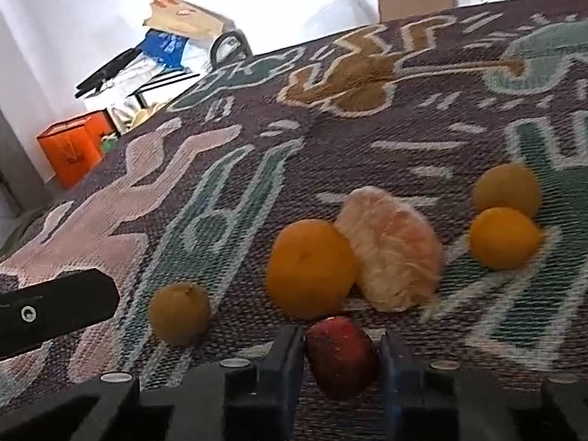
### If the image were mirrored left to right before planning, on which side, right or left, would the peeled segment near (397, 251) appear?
left

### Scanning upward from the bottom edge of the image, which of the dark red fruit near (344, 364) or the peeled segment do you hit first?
the dark red fruit

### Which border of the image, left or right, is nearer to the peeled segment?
right

